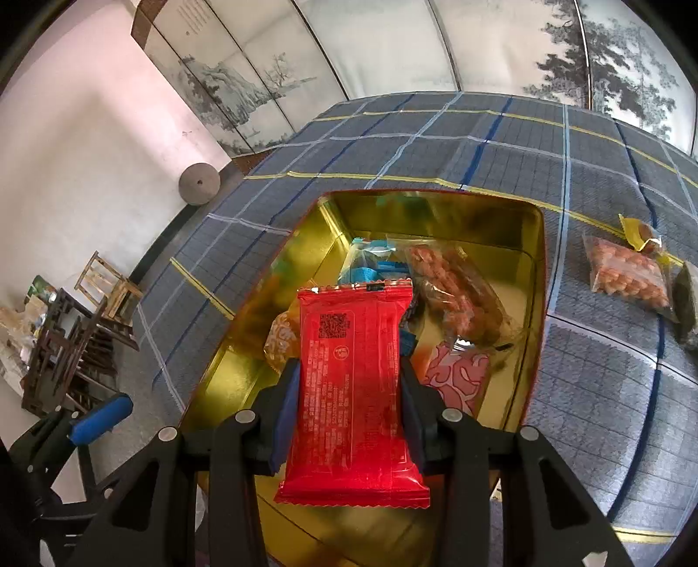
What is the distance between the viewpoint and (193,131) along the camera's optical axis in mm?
2157

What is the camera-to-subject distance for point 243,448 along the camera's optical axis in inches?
2.55

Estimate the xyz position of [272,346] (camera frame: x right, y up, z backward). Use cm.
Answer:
(-4.9, -3.2, -17.3)

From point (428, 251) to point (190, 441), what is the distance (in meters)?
0.162

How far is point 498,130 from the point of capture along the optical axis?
26.6 centimetres

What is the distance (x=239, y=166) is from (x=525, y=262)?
2.426 m

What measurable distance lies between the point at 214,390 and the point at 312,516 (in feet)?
0.358

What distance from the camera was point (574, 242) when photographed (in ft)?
0.498

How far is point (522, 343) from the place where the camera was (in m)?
0.138

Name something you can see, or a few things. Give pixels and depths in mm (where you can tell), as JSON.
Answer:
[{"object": "red snack packet", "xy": [351, 392], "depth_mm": 105}, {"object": "pink packet", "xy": [458, 375], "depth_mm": 123}, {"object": "gold tin tray", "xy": [534, 305]}, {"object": "dark packet", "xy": [687, 301]}, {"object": "peanut bag", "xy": [624, 274]}, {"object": "yellow wrapper", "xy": [641, 231]}]

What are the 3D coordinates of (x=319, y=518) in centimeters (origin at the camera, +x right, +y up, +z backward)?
(-1.7, -13.8, -12.6)

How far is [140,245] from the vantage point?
7.251ft

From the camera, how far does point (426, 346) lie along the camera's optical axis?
166 mm

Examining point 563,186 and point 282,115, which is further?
point 282,115

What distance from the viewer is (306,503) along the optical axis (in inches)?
3.21

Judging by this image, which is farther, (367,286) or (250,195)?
(250,195)

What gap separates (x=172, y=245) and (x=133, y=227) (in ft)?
1.686

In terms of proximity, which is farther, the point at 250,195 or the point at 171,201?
the point at 171,201
